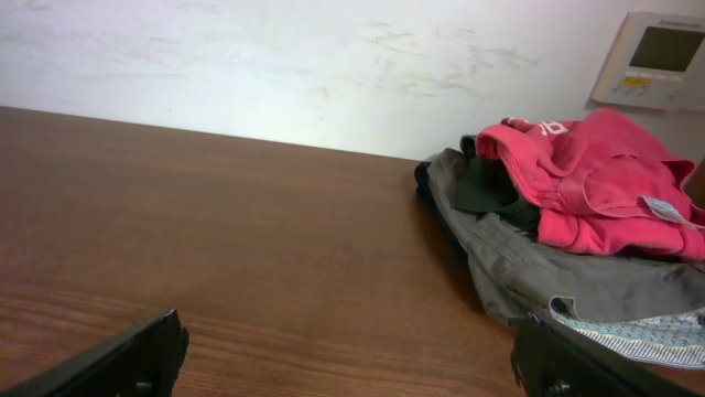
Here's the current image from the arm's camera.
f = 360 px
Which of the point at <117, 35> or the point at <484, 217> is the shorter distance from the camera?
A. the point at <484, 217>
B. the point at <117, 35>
A. the point at <484, 217>
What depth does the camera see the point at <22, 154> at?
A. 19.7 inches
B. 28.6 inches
A. 19.7 inches
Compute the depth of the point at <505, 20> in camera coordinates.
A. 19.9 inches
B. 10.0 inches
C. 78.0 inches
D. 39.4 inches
A. 19.9 inches
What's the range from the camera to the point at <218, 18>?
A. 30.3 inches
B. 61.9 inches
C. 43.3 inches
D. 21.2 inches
D. 21.2 inches
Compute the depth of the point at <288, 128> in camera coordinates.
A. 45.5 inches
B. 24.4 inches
B. 24.4 inches
